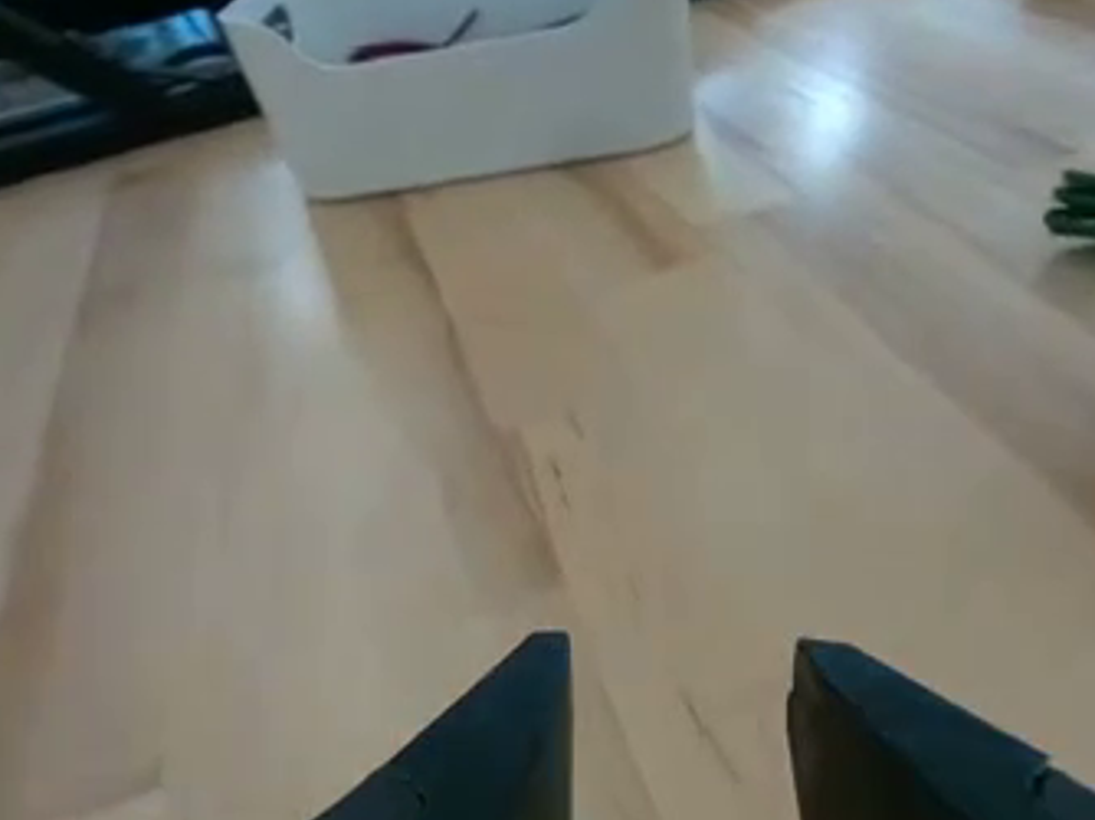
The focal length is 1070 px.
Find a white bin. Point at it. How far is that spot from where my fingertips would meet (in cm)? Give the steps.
Where the fingertips would meet: pixel (696, 672), depth ≈ 10.9 cm
White bin: pixel (552, 90), depth ≈ 42.8 cm
Ahead = object depth − fingertip depth = 42.8 − 10.9 = 31.9 cm
Right of the fingertips ≈ -2.7 cm
Down from the fingertips ≈ -18.0 cm
Straight-line distance = √(ahead² + right² + down²) = √(31.9² + (-2.7)² + (-18.0)²) = 36.7 cm
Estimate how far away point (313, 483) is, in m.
0.295
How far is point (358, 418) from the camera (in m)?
0.319
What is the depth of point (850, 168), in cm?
40.2
